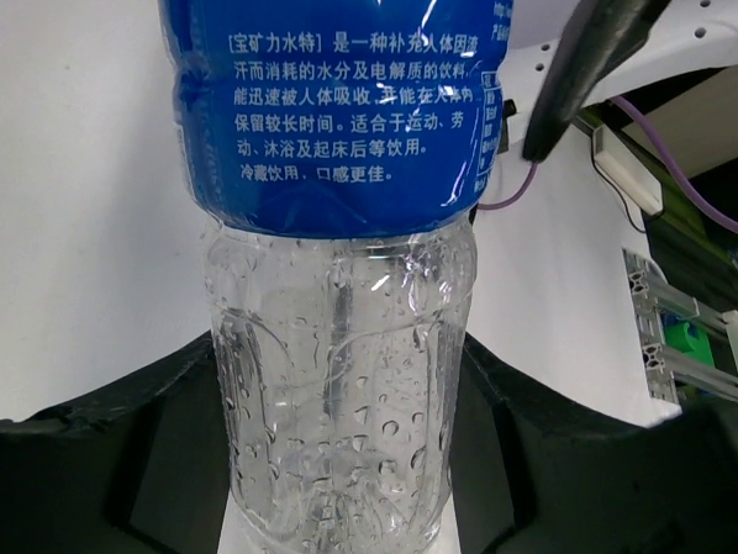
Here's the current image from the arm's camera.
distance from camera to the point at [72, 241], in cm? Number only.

31.8

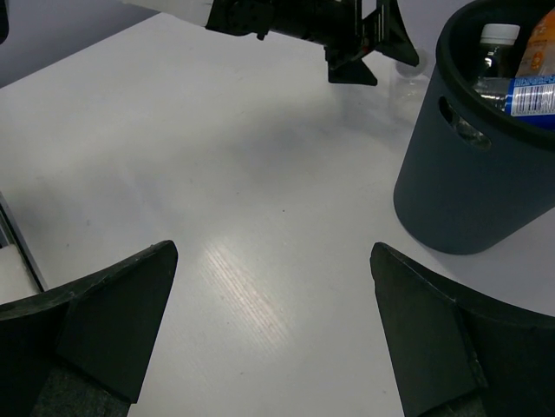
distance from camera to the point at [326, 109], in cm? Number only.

59.0

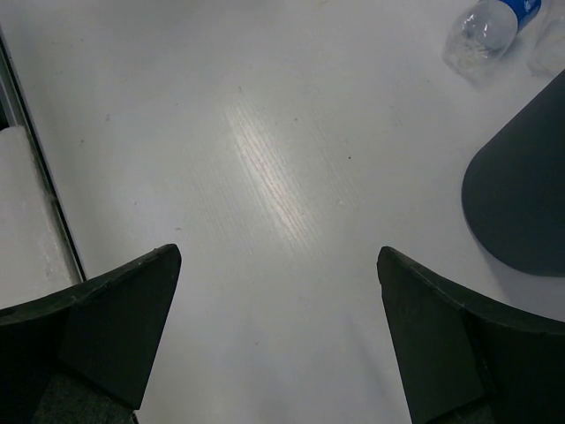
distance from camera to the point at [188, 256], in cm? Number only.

36.8

